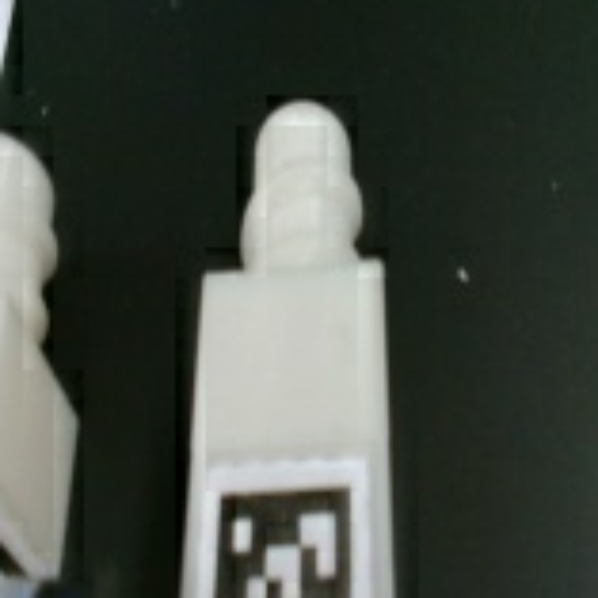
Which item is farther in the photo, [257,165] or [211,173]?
[211,173]

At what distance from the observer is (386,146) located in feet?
0.473

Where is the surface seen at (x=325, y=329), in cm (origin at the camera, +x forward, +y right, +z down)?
(9.6, 0.4, 0.3)

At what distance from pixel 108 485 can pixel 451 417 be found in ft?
0.231

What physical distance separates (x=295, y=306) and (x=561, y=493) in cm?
5.8

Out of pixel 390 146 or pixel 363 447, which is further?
pixel 390 146

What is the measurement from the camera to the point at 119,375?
133mm

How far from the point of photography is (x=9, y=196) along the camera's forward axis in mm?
122

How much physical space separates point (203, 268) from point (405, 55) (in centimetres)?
6.0

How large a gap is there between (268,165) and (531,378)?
0.059 metres

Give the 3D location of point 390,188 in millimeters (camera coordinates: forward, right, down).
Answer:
(141, 22, -15)

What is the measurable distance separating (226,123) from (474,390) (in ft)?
0.233

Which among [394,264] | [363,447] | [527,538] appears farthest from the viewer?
[394,264]

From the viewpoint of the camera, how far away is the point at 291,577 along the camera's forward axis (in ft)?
0.279

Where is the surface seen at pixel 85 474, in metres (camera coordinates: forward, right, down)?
(0.127, -0.044, 0.020)

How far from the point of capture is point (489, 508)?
11.5 centimetres

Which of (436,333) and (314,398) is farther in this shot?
(436,333)

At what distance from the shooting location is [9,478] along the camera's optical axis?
104mm

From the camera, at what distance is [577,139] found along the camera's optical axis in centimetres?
13.9

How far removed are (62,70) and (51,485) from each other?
72mm

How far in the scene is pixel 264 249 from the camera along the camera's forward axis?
0.111 m

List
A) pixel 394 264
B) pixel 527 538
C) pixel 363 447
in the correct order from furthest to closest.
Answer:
pixel 394 264 → pixel 527 538 → pixel 363 447

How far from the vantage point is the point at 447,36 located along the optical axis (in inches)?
6.03
